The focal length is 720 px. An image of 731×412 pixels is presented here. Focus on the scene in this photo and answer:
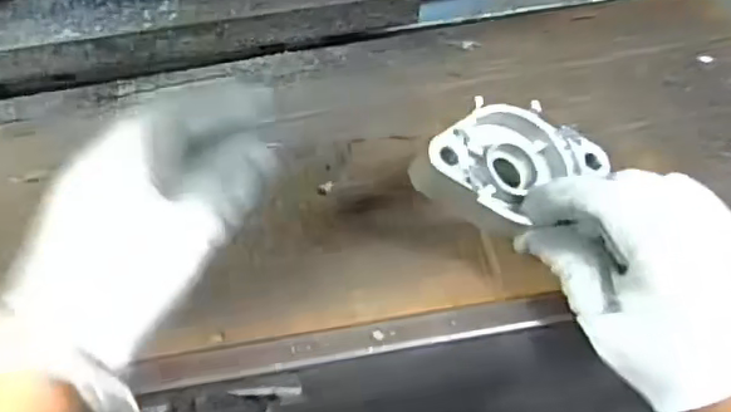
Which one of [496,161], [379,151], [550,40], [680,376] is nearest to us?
[680,376]

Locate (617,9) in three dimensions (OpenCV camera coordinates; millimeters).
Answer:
(168, -132, 485)

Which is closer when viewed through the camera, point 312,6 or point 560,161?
point 560,161

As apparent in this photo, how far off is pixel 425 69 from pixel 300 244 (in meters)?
0.134

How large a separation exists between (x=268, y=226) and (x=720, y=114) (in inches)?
10.43

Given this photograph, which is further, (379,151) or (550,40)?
(550,40)

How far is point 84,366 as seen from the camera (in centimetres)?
26.0

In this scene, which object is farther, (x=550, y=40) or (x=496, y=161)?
(x=550, y=40)

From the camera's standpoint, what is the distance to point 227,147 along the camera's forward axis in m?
0.313

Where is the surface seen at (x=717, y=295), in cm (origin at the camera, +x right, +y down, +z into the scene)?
(15.3, 3.9, 32.0)

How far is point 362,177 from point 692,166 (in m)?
0.186

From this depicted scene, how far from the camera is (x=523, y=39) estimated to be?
47.0 centimetres

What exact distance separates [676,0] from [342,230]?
0.273m

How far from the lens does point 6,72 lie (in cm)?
43.6

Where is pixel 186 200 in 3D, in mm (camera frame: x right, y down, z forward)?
(-74, -3, 294)

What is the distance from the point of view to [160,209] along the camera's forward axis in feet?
0.947

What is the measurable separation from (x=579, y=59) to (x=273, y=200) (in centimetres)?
20.7

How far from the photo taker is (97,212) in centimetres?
28.1

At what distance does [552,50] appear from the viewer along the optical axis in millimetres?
456

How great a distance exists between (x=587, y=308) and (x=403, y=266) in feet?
0.322

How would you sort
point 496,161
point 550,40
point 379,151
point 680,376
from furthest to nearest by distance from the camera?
point 550,40 → point 379,151 → point 496,161 → point 680,376

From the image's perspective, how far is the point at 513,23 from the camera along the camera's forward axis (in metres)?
0.492

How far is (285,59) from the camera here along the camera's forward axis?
46.0 cm
